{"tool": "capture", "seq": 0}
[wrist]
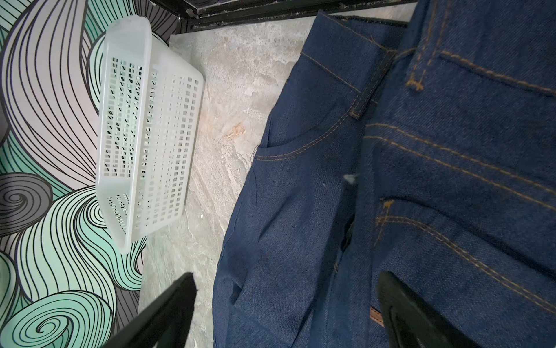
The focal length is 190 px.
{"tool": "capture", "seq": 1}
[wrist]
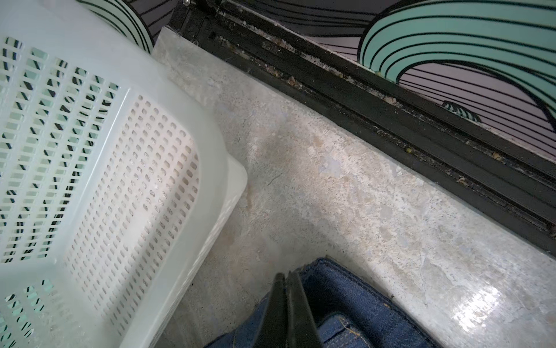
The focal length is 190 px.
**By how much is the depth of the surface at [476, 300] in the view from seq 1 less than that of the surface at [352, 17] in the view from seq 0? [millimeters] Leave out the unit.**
54

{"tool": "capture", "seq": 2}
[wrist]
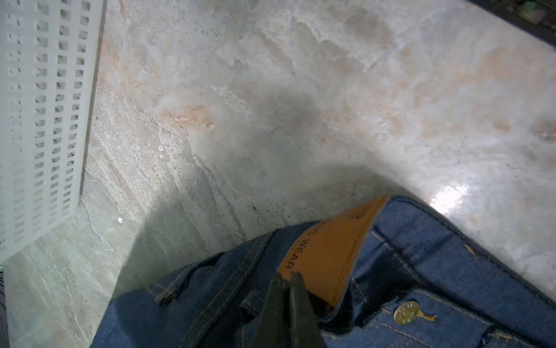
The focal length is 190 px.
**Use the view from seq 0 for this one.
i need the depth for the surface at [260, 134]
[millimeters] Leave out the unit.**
275

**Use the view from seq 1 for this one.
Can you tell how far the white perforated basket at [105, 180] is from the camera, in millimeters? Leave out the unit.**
242

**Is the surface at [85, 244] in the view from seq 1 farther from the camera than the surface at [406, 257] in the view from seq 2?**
yes

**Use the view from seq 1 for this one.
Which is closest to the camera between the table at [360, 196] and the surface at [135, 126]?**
table at [360, 196]

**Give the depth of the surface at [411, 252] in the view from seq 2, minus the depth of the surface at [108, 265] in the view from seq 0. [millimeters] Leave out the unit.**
-403

